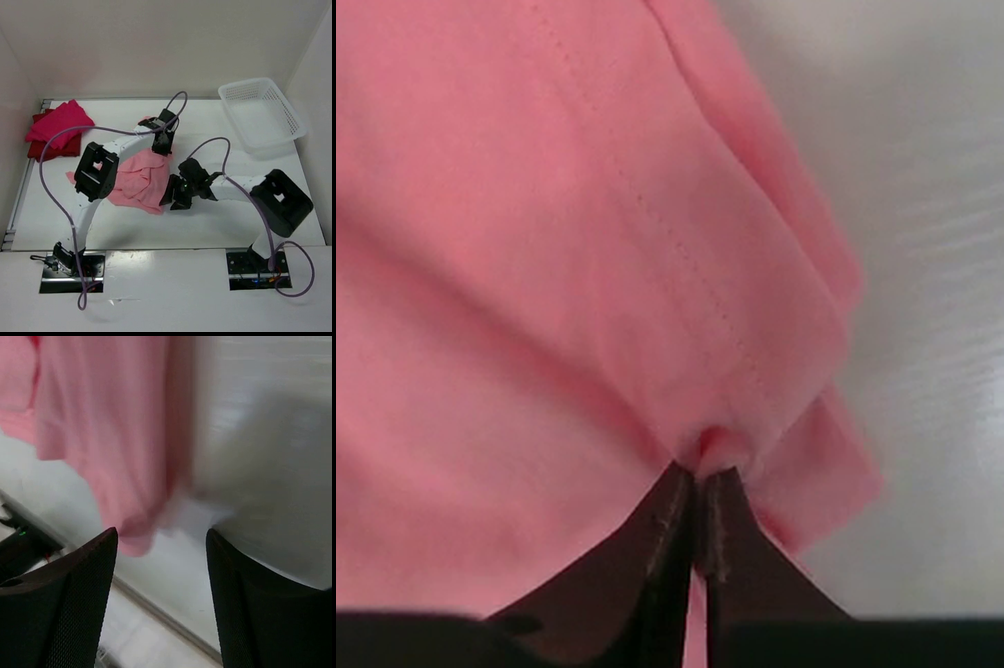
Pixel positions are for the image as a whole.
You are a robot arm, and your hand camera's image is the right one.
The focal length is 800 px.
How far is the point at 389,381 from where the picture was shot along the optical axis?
0.498 feet

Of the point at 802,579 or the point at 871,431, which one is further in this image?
the point at 871,431

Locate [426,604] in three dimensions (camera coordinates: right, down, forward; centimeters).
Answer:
(-5.2, 5.8, 17.2)

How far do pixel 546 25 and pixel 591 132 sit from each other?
1.8 cm

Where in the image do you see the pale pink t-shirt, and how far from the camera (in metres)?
[387, 255], 0.147 metres

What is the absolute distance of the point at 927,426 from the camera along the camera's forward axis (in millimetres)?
161

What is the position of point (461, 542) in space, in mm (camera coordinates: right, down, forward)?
(-43, 43, 166)

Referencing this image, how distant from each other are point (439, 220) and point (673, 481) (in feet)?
0.204

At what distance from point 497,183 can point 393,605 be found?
0.308 feet

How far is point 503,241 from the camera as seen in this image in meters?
0.146

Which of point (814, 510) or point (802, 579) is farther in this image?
point (814, 510)

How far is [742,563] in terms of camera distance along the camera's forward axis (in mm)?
94

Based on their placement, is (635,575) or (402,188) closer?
(635,575)

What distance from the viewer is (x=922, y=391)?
0.521ft

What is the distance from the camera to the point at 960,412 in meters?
0.160

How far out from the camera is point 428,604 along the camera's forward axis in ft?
0.566

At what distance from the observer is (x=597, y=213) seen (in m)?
0.143

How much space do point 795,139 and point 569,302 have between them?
0.165 feet
